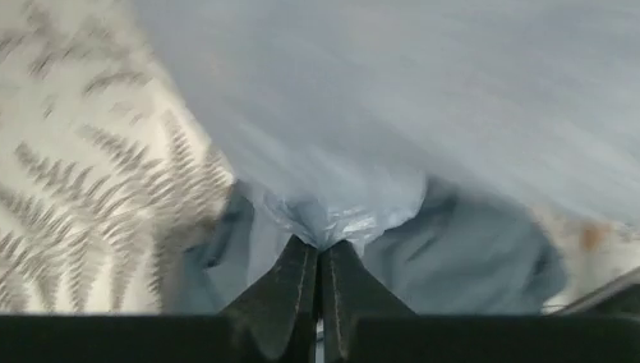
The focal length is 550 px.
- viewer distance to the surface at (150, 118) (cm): 29.2
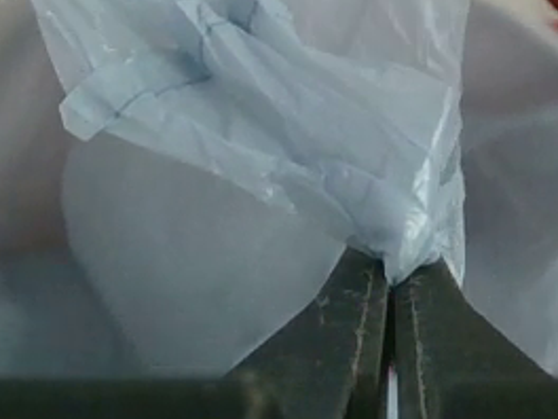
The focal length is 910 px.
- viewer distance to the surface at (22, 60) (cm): 21.9
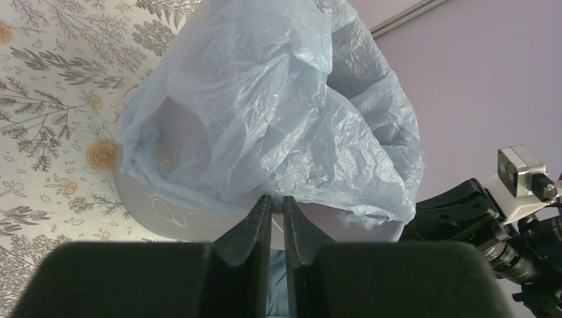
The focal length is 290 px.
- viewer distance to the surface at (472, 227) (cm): 30.3
